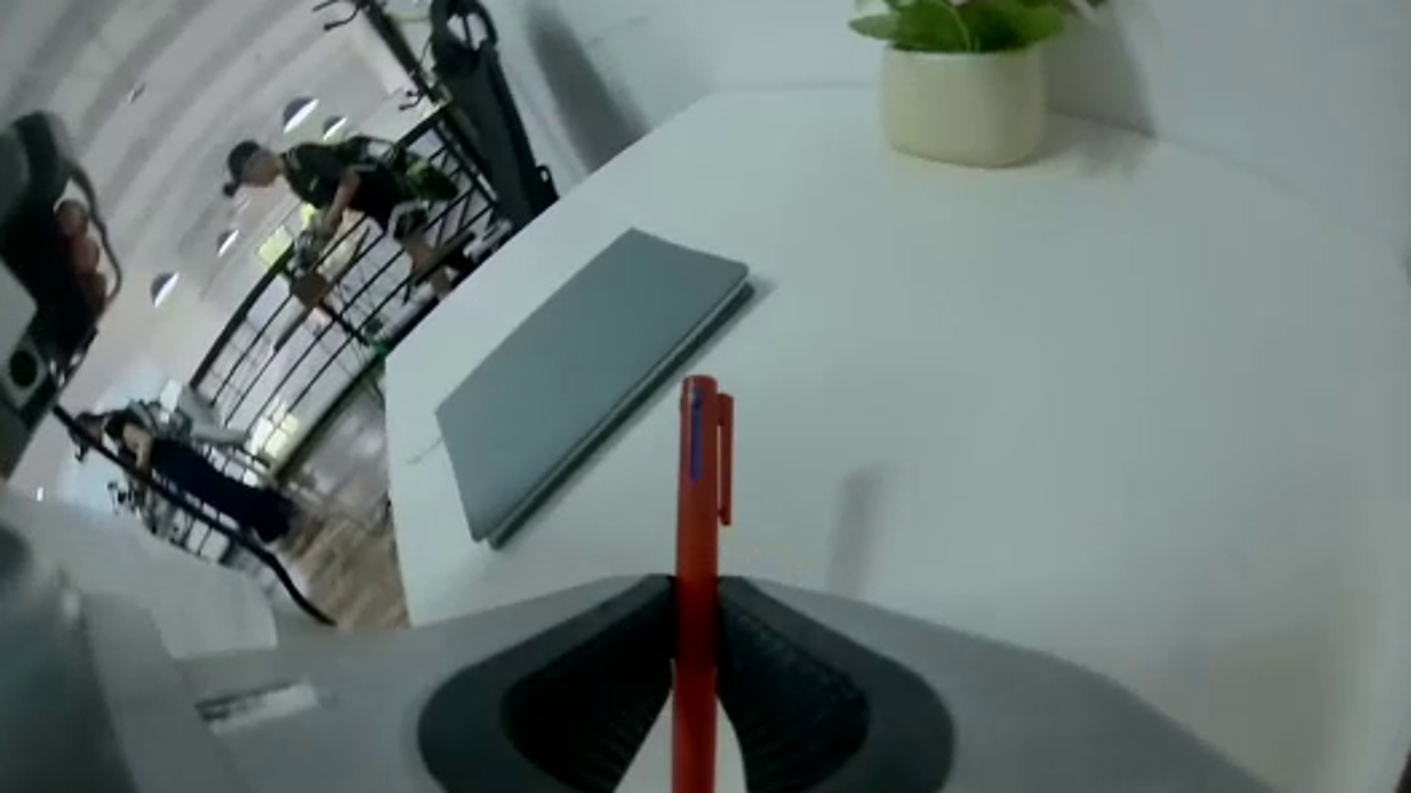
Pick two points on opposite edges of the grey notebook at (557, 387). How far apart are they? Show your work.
True size ≈ 21.7 cm
Edges: (459, 485), (697, 250)
Size in the image = √((697 − 459)² + (485 − 250)²) = 334 px
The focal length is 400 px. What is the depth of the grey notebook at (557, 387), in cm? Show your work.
Distance = focal length × true size / size in the image = 400 × 21.7 / 334 = 26.0 cm
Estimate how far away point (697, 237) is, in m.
0.316
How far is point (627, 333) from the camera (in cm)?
24.7
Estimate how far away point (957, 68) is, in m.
0.205
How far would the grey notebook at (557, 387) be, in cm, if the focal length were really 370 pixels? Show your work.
Distance = focal length × true size / size in the image = 370 × 21.7 / 334 = 24.0 cm
